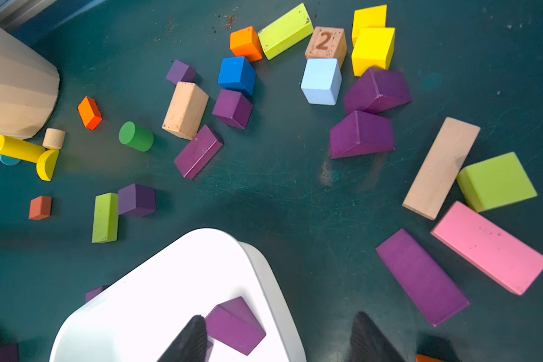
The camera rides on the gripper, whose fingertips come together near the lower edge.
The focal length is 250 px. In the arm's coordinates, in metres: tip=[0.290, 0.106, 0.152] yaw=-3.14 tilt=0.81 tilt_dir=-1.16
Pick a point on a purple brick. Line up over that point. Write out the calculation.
Purple brick: at (433, 290)
Where the gripper would land: (335, 294)
Gap right in the image ≈ 0.072 m
Gap up in the image ≈ 0.008 m
Image right, in the arm's axes = (cos(yaw), sin(yaw)) = (cos(-3.14), sin(-3.14)) = (-1.000, -0.002)
Image up, in the arm's axes = (-sin(yaw), cos(yaw)) = (0.002, -1.000)
Move = gap right · image right + gap up · image up = 0.072 · (-1.000, -0.002) + 0.008 · (0.002, -1.000) = (-0.072, -0.008) m
Target = tip + move = (0.290, 0.106) + (-0.072, -0.008) = (0.218, 0.098) m
Distance to move = √((-0.072)² + (-0.008)²) = 0.072 m
Already lined up (within 0.02 m)? 0.072 ≥ 0.02, so no
